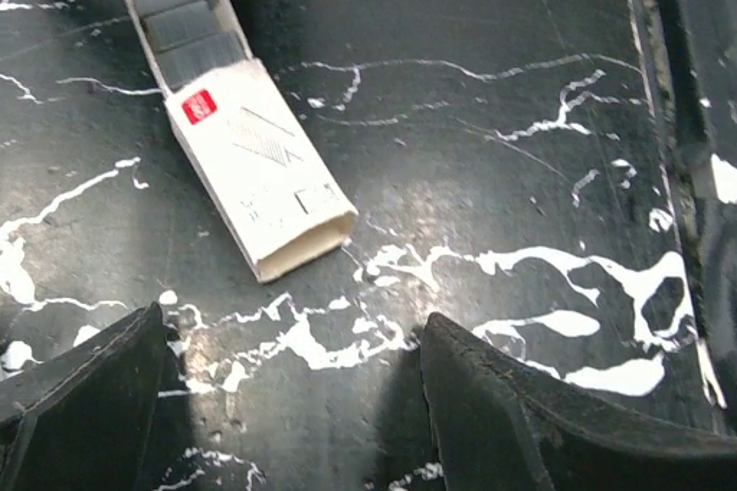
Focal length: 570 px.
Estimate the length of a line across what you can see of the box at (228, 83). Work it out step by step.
Actual size ~ 2.9 cm
Edge pixels: (170, 117), (261, 65)
Size in the image = sqrt((261 - 170)**2 + (117 - 65)**2) = 105 px
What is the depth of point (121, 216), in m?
0.162
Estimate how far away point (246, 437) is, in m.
0.146
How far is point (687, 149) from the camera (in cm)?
17.0
